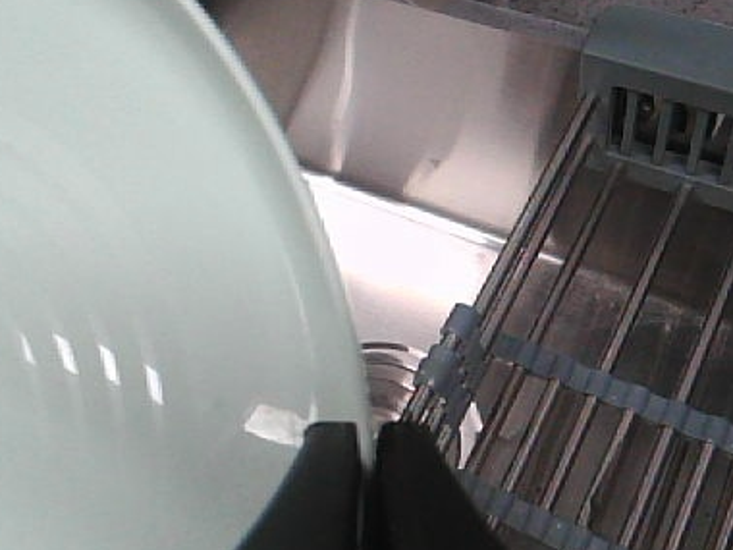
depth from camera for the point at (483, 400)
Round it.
18 inches.
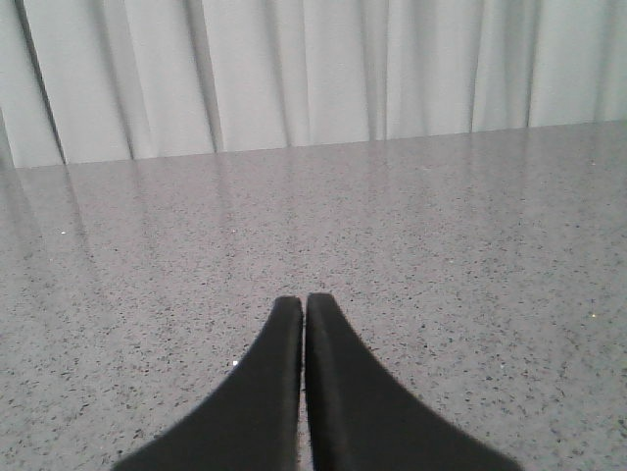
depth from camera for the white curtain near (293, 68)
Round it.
29 inches.
